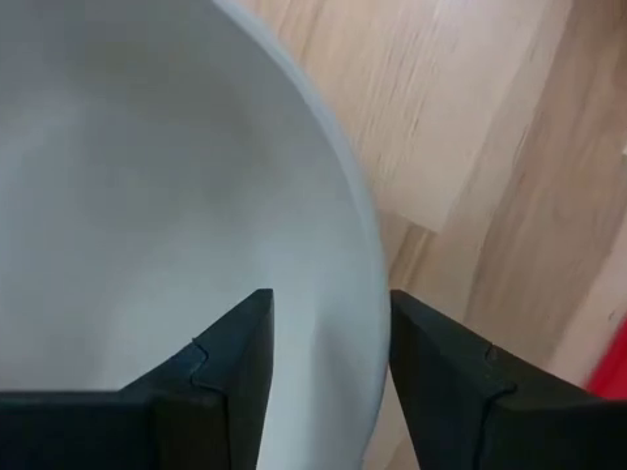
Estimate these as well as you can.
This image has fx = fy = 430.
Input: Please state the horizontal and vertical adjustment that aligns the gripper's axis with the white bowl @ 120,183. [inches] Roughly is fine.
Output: left by 3 in, up by 1 in
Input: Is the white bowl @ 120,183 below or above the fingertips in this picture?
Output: above
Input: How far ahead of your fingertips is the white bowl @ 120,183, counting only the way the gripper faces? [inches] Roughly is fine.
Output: 2 in
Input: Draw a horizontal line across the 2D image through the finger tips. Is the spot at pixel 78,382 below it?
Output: yes
